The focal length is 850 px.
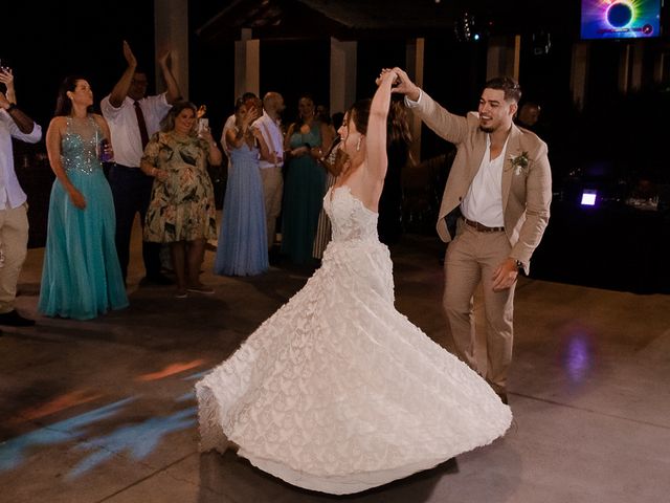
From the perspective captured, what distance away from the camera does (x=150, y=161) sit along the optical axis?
6641mm

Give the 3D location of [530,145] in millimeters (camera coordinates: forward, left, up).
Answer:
(4074, -938, 510)

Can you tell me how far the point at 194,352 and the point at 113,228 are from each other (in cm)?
139

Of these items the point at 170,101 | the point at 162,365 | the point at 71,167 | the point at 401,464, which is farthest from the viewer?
the point at 170,101

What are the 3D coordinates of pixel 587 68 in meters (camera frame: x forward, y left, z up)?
(21.31, -6.35, 4.59)

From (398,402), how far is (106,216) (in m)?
3.41

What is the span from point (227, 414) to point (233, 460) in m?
0.21

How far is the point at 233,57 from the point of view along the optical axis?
1543 cm

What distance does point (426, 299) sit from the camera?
6.90 meters

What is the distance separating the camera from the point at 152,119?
23.6ft

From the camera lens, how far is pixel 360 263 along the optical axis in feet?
11.7

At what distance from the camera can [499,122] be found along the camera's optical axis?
4.12 metres

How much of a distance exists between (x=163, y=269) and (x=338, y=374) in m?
4.71

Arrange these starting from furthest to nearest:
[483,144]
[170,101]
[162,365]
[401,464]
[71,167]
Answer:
[170,101] → [71,167] → [162,365] → [483,144] → [401,464]

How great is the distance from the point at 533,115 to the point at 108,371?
4529 millimetres

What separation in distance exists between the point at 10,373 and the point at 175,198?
7.22ft

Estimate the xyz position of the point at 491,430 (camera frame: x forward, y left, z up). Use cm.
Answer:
(359, -66, -75)

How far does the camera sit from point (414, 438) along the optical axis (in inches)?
129

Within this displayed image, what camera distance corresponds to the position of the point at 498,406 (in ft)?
12.4

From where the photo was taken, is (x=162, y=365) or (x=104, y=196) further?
(x=104, y=196)

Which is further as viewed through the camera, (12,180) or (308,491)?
(12,180)

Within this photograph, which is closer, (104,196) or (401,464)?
(401,464)

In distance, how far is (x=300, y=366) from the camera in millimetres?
3510
